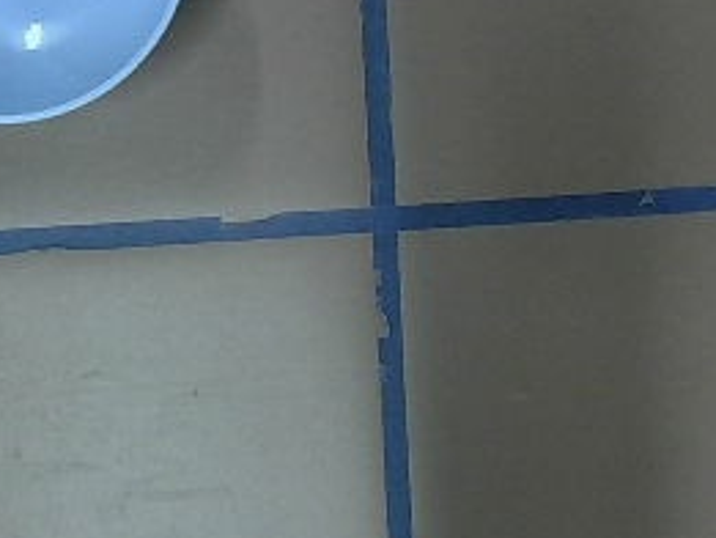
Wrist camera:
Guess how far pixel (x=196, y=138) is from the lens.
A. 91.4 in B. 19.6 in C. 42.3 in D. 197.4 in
B
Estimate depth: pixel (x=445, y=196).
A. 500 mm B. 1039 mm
A
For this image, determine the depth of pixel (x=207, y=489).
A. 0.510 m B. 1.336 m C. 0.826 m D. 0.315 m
A
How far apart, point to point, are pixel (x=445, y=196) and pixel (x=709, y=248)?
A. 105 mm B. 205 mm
A
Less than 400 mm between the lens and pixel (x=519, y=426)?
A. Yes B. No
B
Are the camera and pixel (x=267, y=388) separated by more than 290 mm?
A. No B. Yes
B
